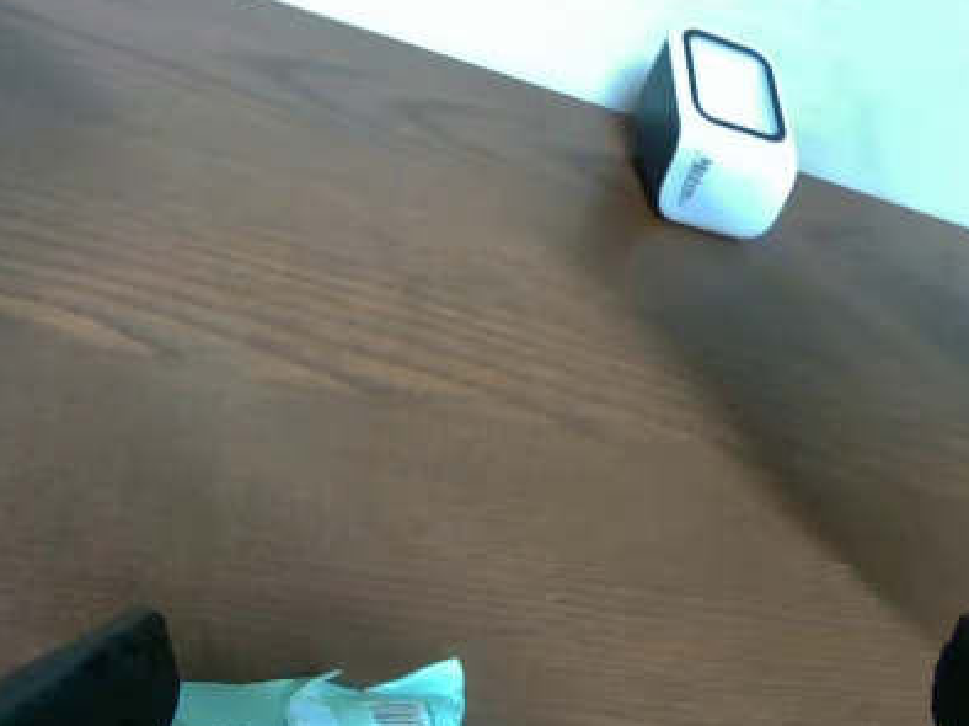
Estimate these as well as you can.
In the wrist camera image, what side-to-side and up-down translation aligns the tool tip with the barcode at x=402, y=717? Tell me briefly.
Answer: 4 cm left and 10 cm down should do it.
Along the direction of approach, how far does the barcode at x=402, y=717 lie ahead of the tips? Tell me briefly.
Answer: Something like 8 cm.
